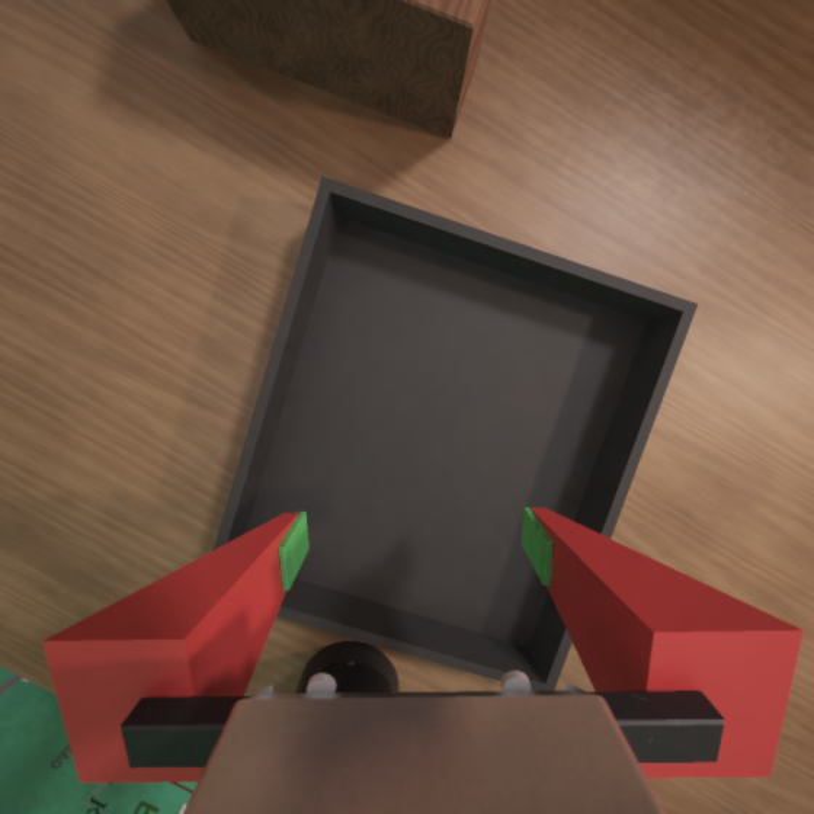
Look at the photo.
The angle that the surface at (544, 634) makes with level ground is 90°.
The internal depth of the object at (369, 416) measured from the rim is 0.024 m.
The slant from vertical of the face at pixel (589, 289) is 0°.
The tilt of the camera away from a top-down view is 4°.
